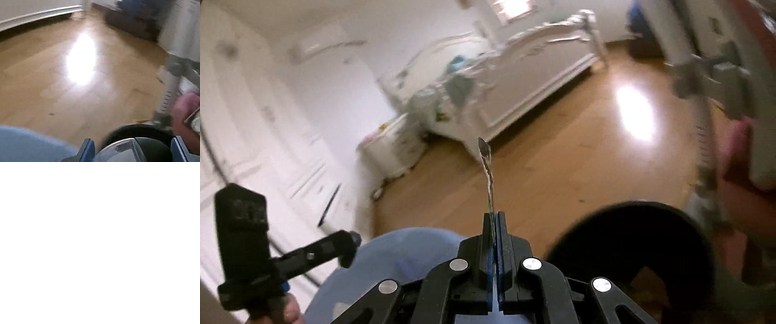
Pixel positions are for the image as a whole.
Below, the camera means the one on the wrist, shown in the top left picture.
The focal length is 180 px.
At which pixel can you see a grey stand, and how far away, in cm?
(174, 65), 63.7 cm

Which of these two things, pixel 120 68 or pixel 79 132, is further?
pixel 120 68

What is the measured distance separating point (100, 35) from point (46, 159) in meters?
2.155

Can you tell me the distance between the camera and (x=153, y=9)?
2.431m

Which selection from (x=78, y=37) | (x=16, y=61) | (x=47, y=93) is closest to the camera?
(x=47, y=93)

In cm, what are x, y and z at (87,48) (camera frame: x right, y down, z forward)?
(-13.7, -33.4, 184.9)

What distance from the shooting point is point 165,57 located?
7.530 ft

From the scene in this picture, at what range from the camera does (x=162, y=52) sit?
94.57 inches

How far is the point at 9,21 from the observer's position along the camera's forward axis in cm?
142.8

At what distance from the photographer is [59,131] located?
94.0 cm

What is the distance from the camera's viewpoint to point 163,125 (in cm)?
77.4

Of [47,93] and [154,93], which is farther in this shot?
[154,93]

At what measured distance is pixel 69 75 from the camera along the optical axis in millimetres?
1389

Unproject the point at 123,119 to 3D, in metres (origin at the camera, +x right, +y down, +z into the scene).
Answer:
(0.149, 0.252, 1.141)

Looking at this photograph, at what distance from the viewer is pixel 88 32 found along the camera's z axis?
2239 millimetres

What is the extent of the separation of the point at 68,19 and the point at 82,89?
1.574 metres

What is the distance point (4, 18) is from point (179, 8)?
2143mm

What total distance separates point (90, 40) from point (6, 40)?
3.109 feet
